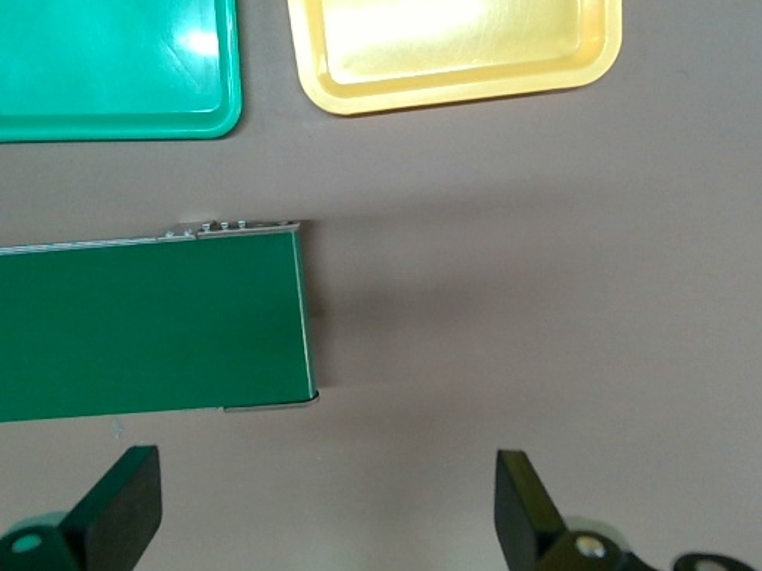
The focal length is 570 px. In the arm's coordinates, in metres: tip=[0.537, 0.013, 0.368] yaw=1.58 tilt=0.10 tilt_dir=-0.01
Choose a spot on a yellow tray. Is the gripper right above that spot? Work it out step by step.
Yellow tray: pixel (428, 2)
Where the gripper would land: (355, 232)
Gap right in the image ≈ 0.065 m
Gap up in the image ≈ 0.197 m
Image right, in the arm's axes = (cos(yaw), sin(yaw)) = (cos(1.58), sin(1.58)) = (-0.009, 1.000)
Image up, in the arm's axes = (-sin(yaw), cos(yaw)) = (-1.000, -0.009)
Move = gap right × image right + gap up × image up = 0.065 × (-0.009, 1.000) + 0.197 × (-1.000, -0.009) = (-0.198, 0.063) m
Target = tip + move = (0.537, 0.013) + (-0.198, 0.063) = (0.339, 0.076) m
Distance to move = √((-0.198)² + 0.063²) = 0.208 m
Lined up (within 0.02 m)? 0.208 ≥ 0.02, so no
